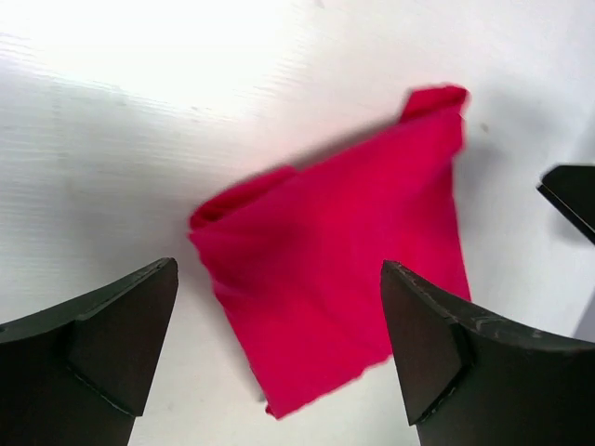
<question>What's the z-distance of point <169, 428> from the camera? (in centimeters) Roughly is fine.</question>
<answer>Roughly 31 cm from the viewpoint.</answer>
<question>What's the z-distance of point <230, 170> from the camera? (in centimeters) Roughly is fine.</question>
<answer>Roughly 26 cm from the viewpoint.</answer>
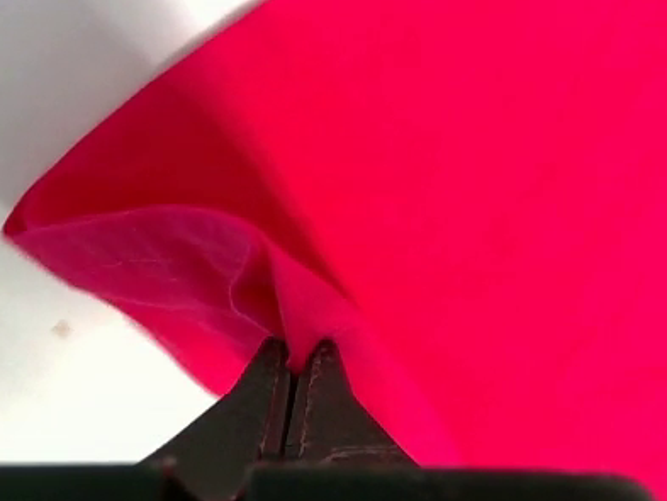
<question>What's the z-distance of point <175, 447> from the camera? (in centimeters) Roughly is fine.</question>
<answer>Roughly 9 cm from the viewpoint.</answer>
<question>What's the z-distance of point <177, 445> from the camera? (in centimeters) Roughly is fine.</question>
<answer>Roughly 9 cm from the viewpoint.</answer>
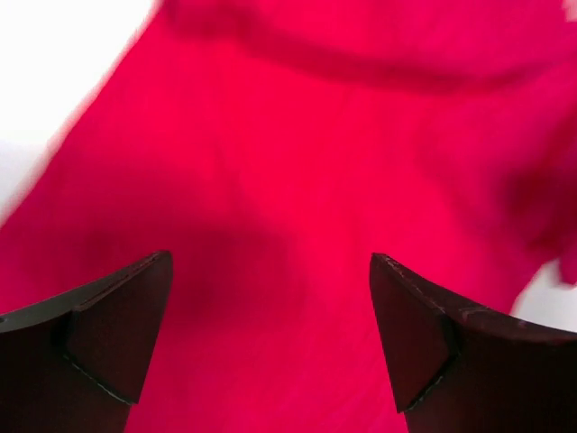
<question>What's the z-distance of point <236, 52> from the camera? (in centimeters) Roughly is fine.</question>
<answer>Roughly 22 cm from the viewpoint.</answer>
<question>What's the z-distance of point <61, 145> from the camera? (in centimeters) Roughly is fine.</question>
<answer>Roughly 20 cm from the viewpoint.</answer>
